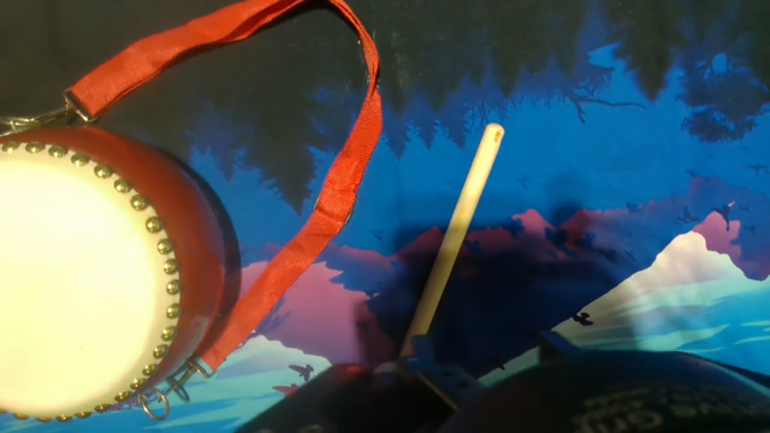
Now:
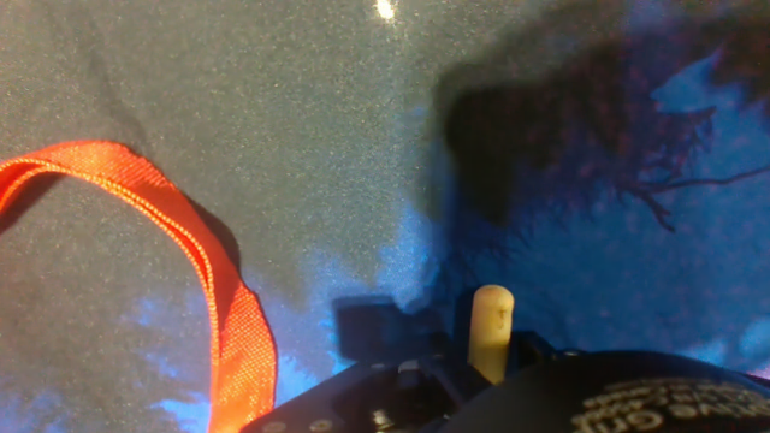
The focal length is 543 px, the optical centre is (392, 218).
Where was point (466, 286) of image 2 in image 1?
[482, 124]
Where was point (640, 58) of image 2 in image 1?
[586, 36]
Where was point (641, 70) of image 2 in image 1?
[586, 41]
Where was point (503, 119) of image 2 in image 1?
[521, 46]
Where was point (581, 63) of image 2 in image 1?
[561, 30]
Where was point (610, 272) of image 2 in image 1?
[551, 136]
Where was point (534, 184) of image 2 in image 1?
[527, 81]
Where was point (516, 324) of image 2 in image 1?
[501, 152]
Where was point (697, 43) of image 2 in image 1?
[611, 37]
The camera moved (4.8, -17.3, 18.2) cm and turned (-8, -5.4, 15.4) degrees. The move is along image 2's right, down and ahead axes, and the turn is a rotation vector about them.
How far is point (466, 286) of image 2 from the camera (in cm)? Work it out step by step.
Match in image 1: (482, 124)
Lens distortion: small
Without the rotation = (482, 124) rotated by (8, 5.4, -15.4) degrees = (499, 13)
Disparity in y = 13 - 286 = -273 px
Pixels from centre = 13 - 218 = -205 px
Depth = (focal length * move down - pixels from centre * move ahead) / disparity = (543 * (-17.3) - (-205) * 18.2) / (-273) = (-9393.9 - (-3731)) / (-273) = -5662.9 / (-273) = 20.7 cm
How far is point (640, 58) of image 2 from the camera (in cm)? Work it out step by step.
Match in image 1: (586, 36)
Lens distortion: small
Without the rotation = (586, 36) rotated by (8, 5.4, -15.4) degrees = (588, -119)
Disparity in y = -119 - 58 = -177 px
Pixels from centre = -119 - 218 = -337 px
Depth = (focal length * move down - pixels from centre * move ahead) / disparity = (543 * (-17.3) - (-337) * 18.2) / (-177) = (-9393.9 - (-6133.4)) / (-177) = -3260.5 / (-177) = 18.4 cm
